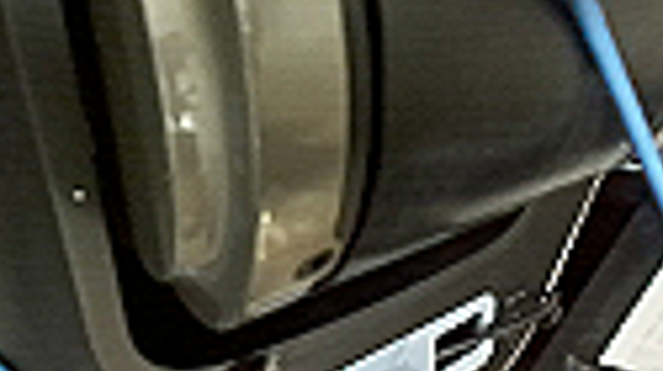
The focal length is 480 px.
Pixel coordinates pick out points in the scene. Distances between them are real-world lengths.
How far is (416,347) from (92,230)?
0.191 meters

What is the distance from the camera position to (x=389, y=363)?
0.811ft

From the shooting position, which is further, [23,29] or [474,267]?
[474,267]

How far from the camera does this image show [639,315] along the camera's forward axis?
0.857 metres

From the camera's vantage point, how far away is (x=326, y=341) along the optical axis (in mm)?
185

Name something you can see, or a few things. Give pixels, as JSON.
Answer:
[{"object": "blue cable", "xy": [633, 129]}]

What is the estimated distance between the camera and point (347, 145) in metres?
0.075

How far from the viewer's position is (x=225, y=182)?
0.074 metres

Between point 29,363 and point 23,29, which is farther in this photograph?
point 29,363

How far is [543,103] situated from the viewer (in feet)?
0.332

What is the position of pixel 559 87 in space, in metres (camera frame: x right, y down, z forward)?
(0.049, -0.021, 0.103)

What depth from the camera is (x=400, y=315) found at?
242 millimetres

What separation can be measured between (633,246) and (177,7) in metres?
1.043

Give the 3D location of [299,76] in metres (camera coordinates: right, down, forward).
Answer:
(-0.005, -0.015, 0.068)

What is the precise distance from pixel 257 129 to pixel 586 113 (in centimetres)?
8.6

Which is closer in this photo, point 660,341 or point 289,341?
point 289,341

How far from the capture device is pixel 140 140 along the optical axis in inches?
3.51

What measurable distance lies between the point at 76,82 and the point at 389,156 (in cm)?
7.1
